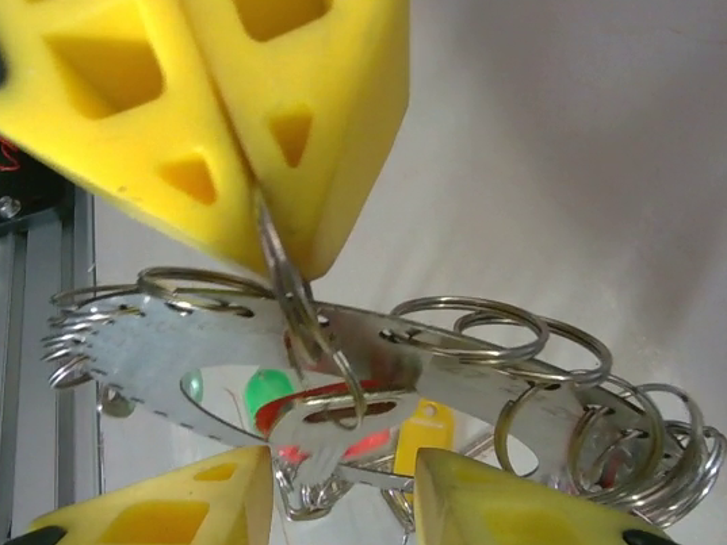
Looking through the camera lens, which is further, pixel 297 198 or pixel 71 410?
pixel 71 410

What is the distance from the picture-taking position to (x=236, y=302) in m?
0.088

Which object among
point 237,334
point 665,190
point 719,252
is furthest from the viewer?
point 665,190

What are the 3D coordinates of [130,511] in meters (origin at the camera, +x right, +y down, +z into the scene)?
(-0.031, 0.032, 0.068)

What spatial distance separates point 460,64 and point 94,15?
323mm

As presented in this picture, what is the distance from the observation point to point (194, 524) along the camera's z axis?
69mm

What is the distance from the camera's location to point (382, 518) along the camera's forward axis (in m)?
0.211

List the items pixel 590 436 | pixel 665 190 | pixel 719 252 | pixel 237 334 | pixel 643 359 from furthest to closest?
1. pixel 665 190
2. pixel 719 252
3. pixel 643 359
4. pixel 590 436
5. pixel 237 334

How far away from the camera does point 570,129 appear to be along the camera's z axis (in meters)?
0.306

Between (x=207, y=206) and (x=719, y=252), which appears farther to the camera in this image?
(x=719, y=252)

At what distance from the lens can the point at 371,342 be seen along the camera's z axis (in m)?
0.095

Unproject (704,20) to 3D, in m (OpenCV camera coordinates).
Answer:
(0.210, -0.155, 0.339)

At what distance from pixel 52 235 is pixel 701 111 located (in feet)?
1.245

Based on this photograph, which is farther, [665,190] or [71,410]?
[665,190]

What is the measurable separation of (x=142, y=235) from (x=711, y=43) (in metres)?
0.355

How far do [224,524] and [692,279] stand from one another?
0.254 meters

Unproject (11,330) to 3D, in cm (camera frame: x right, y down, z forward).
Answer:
(-19.2, 3.2, 27.7)

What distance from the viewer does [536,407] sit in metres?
0.115

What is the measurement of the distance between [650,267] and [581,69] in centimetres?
14.1

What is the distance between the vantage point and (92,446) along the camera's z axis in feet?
0.787

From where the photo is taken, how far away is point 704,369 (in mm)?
229

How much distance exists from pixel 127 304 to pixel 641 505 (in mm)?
121

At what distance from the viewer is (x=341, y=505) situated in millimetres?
215
